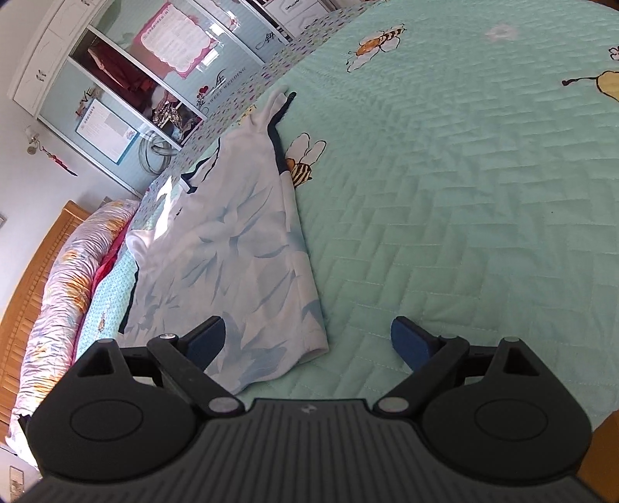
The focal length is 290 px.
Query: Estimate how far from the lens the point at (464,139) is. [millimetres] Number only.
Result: 180
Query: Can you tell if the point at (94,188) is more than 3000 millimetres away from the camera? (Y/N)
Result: N
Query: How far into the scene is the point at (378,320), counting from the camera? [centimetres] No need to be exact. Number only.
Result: 16
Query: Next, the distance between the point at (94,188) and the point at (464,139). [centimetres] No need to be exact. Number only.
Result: 292
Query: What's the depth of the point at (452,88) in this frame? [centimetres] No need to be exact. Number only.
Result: 22
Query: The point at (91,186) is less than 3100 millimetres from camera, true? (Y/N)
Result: Y
